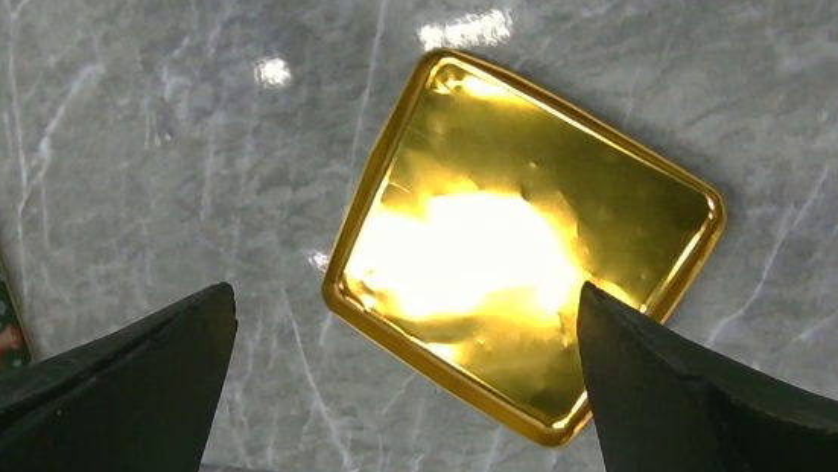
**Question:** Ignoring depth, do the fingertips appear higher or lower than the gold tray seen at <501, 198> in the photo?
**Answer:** lower

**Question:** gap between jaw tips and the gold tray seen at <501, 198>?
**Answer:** 19.0 cm

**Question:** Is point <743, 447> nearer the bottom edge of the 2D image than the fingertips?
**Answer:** yes

